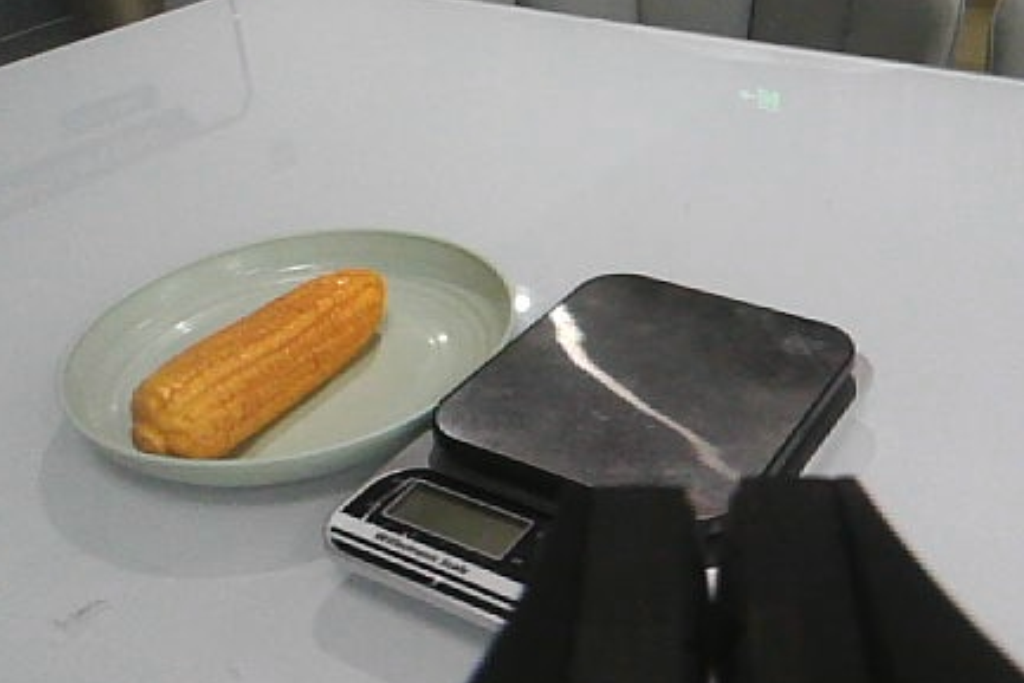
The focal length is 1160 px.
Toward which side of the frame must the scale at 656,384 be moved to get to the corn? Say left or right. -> left
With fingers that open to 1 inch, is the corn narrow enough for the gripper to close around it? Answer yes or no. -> no
